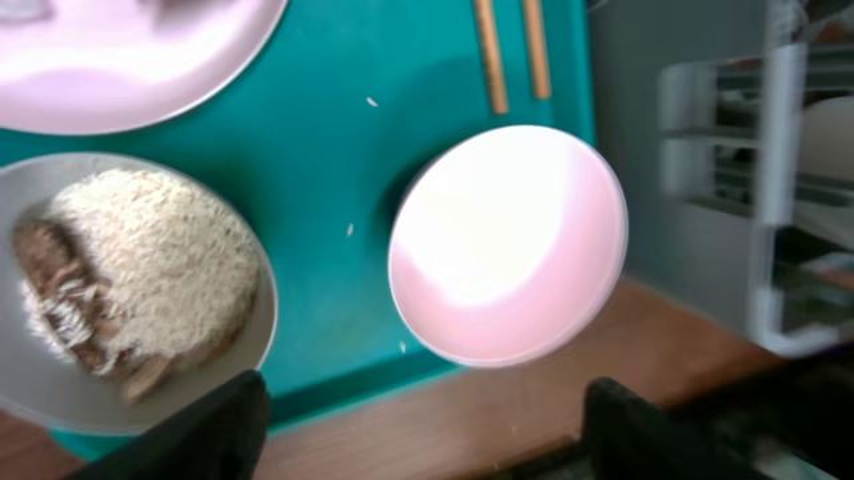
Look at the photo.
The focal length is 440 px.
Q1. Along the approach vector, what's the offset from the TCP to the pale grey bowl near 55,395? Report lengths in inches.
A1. Approx. 2.4 inches.

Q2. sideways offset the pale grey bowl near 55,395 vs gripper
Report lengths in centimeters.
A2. 15.5 centimeters to the left.

